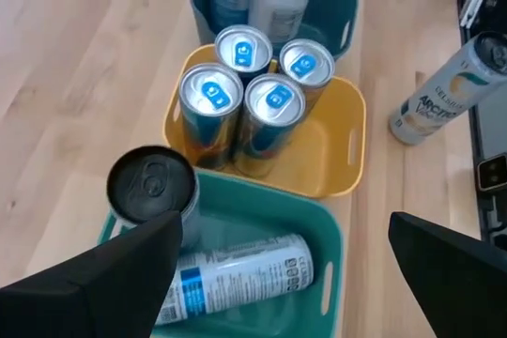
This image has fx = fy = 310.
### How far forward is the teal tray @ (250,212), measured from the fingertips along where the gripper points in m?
0.199 m ahead.

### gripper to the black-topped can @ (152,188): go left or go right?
That's left.

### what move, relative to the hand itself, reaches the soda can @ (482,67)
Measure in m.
Estimate: 0.201 m right, 0.051 m up and 0.214 m forward.

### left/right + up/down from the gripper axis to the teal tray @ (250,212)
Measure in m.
The alignment correction needed for the teal tray @ (250,212) in the gripper's frame is 0.026 m left and 0.099 m down.

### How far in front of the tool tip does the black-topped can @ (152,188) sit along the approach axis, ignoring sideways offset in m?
That'd be 0.078 m.

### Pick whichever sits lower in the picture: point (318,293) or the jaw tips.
Point (318,293) is lower in the picture.

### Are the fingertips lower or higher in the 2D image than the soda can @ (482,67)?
In the 2D image, the fingertips appear lower than the soda can @ (482,67).

